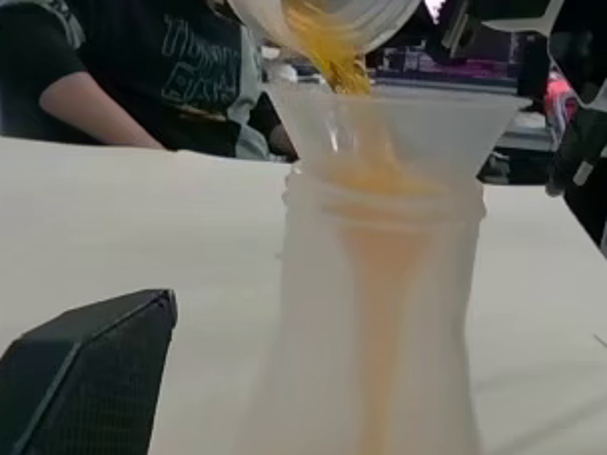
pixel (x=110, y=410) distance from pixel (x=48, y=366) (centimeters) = 0.9
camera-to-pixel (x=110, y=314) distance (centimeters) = 8.8
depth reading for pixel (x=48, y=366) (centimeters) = 7.3
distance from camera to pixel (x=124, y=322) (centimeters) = 8.5
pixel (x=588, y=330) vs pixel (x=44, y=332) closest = pixel (x=44, y=332)
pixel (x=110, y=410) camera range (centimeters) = 7.9
